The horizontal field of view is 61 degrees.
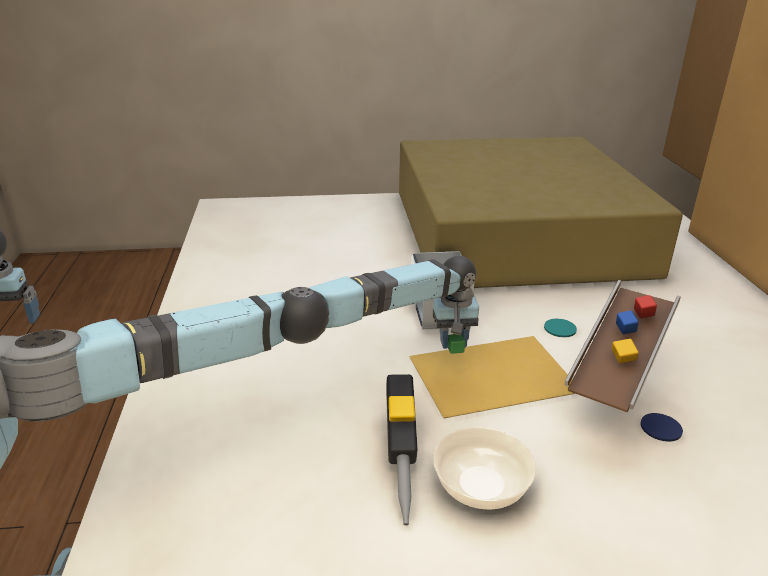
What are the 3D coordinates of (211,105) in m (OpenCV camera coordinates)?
(-0.915, -0.969, 3.465)

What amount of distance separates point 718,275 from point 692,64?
1223 millimetres

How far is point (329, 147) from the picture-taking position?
3646 millimetres

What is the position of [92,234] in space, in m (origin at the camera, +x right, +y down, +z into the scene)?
(-1.670, -0.306, 3.740)

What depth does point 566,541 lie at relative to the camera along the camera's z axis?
1.132 m

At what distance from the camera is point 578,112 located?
12.159 feet

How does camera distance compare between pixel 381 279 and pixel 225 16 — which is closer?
pixel 381 279

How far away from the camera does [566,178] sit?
2.108 meters

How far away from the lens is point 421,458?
51.36 inches

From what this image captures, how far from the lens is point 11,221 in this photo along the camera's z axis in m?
3.651

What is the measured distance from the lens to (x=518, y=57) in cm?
352.0

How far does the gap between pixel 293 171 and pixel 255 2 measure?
890 mm

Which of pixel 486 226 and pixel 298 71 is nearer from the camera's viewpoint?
pixel 486 226

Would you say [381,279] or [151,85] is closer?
[381,279]

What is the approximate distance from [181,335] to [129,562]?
40.1cm

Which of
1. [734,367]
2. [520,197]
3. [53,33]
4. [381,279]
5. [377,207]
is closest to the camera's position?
[381,279]

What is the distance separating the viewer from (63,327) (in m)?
3.070

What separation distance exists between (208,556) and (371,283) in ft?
1.835

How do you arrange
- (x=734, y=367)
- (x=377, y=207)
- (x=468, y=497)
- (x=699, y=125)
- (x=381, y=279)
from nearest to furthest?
(x=468, y=497) < (x=381, y=279) < (x=734, y=367) < (x=377, y=207) < (x=699, y=125)

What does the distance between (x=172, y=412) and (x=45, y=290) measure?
2.357 metres

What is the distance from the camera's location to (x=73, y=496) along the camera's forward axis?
2.170m

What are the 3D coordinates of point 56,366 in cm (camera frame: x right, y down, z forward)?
(-45.7, 10.9, 91.0)

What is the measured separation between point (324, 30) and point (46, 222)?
1886 millimetres
